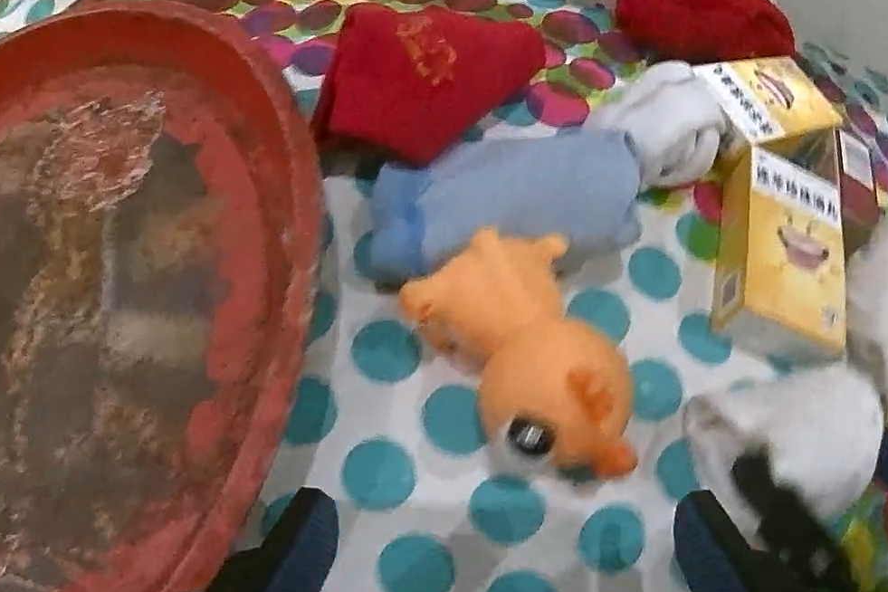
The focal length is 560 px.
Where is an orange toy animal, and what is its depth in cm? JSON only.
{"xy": [556, 389], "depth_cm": 14.1}
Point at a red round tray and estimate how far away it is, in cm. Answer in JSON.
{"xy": [58, 295], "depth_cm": 17.2}
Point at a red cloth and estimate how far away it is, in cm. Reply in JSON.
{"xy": [410, 79], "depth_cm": 18.4}
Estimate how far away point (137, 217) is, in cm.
18.9
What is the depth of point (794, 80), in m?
0.244
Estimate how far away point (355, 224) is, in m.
0.204
